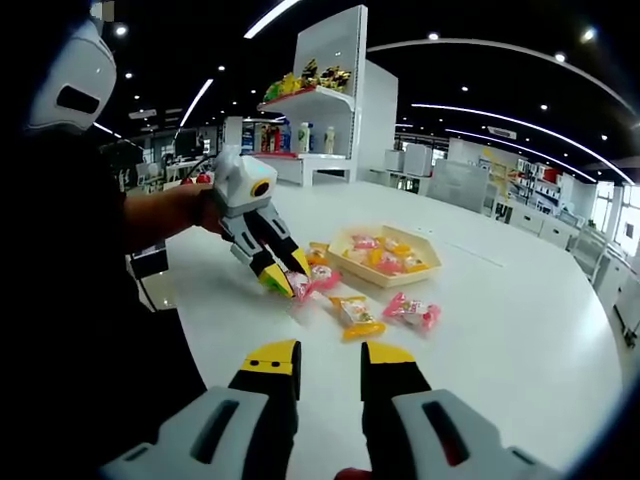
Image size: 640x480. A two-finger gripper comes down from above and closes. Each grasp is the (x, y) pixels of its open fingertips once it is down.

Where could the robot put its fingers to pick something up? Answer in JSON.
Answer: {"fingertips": [[381, 303], [439, 332]]}

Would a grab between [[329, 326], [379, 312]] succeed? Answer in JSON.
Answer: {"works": true}

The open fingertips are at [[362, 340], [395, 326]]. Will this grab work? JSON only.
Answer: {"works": false, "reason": "slips"}

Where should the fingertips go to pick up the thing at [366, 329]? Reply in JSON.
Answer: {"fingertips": [[333, 320], [373, 312]]}

